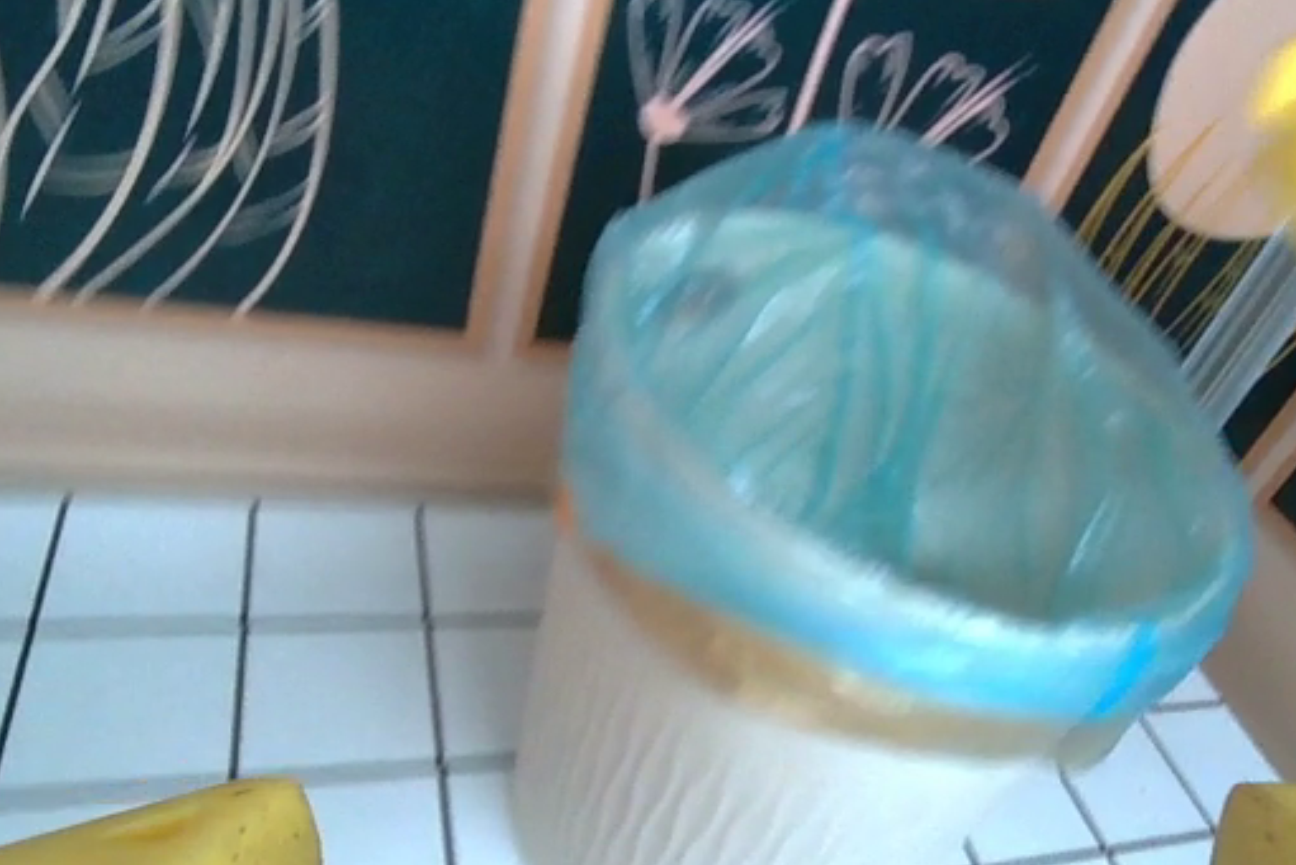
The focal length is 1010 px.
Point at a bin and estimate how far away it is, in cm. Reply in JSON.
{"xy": [904, 521], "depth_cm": 55.9}
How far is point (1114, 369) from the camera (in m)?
0.462
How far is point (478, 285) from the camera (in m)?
0.621
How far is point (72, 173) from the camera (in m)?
0.510
